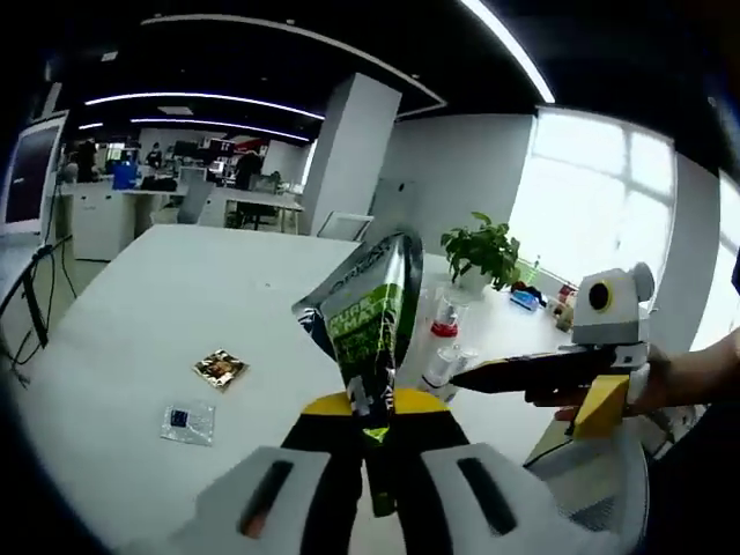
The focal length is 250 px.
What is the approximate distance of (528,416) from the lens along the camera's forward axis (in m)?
0.332

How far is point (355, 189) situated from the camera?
2.976 m

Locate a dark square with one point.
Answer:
(178, 419)

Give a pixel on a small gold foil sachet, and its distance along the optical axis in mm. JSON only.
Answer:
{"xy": [220, 368], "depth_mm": 278}

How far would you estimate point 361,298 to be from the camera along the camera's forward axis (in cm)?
11.5

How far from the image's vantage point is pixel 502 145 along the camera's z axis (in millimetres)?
2285

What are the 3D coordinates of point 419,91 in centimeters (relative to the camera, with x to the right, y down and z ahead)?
(62.2, -259.9, 266.2)

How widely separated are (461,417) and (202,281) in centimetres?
60.2

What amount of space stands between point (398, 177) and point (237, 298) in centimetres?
357.8

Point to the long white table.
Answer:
(150, 313)

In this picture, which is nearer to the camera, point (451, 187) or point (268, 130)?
point (451, 187)

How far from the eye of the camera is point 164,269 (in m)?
0.452

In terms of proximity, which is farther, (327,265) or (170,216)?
(170,216)

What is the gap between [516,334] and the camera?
2.280 feet

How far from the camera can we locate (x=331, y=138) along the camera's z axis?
102.92 inches

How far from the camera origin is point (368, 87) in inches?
94.55

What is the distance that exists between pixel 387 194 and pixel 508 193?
1.942 m

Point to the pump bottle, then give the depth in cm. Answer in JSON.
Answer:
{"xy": [443, 367], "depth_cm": 25.8}

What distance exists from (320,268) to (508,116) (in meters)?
2.978

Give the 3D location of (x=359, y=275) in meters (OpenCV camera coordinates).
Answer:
(-0.008, -0.001, 0.130)

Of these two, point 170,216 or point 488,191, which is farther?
point 488,191

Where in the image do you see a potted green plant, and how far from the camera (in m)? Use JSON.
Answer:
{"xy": [480, 249], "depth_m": 0.928}
